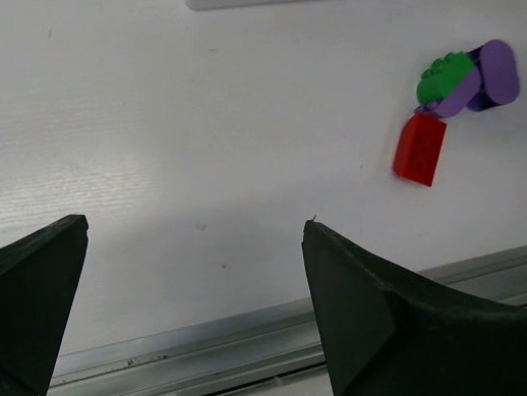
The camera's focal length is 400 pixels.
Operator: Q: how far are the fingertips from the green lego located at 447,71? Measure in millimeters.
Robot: 338 mm in a straight line.
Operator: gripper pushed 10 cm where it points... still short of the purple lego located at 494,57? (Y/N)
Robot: Y
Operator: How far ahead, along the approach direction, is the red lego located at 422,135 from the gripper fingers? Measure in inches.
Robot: It's 7.4 in.
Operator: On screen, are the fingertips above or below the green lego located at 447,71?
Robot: The fingertips appear below the green lego located at 447,71 in the photo.
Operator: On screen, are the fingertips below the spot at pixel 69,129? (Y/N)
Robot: Y.
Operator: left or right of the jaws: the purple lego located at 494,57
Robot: Easy: right.
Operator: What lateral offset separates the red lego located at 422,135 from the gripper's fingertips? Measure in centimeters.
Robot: Estimate: 20.4 cm to the right.
